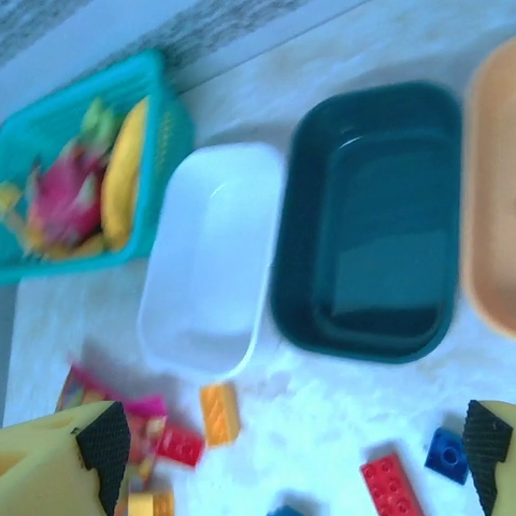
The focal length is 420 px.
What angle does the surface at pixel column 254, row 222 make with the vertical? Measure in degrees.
89
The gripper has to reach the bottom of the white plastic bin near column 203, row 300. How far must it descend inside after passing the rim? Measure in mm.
64
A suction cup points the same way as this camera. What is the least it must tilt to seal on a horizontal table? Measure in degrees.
37
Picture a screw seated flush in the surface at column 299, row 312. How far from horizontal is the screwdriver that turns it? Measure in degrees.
6
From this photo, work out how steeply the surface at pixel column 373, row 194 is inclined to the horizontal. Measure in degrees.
1
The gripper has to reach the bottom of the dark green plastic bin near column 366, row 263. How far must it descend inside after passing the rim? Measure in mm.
62
